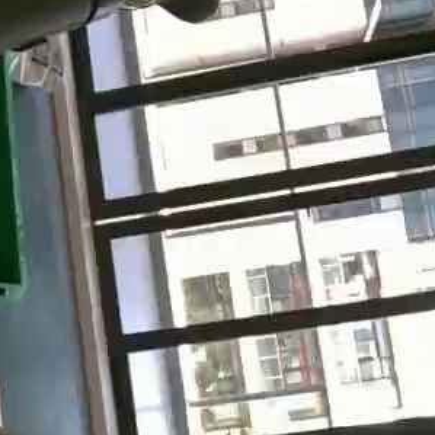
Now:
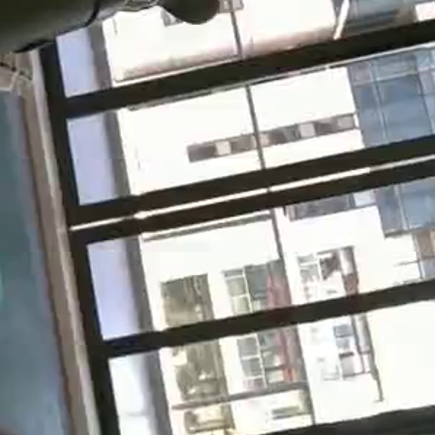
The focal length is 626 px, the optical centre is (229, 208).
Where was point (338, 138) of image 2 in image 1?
[365, 141]
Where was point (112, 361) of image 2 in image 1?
[132, 356]
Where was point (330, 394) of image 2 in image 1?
[348, 398]
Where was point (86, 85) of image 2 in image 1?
[115, 81]
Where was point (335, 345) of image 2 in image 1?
[355, 349]
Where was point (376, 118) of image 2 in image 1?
[404, 122]
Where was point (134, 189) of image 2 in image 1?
[159, 186]
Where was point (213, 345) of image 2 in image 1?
[232, 344]
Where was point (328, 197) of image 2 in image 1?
[353, 199]
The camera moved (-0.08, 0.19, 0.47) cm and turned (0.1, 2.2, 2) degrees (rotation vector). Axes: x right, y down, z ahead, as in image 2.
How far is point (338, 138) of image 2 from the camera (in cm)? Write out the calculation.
Match in image 1: (365, 141)
Lens distortion: small
Without the rotation = (365, 141) rotated by (-0.1, -2.2, -2) degrees = (338, 138)
Shift in x = 338 − 338 = 0 px, too small to triangulate
Estimated depth ≈ 304.4 cm
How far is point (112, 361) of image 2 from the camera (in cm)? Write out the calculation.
Match in image 1: (132, 356)
Lens distortion: small
Without the rotation = (132, 356) rotated by (-0.1, -2.2, -2) degrees = (112, 362)
Shift in y = 362 − 361 = 1 px, too small to triangulate
Estimated depth ≈ 306.4 cm
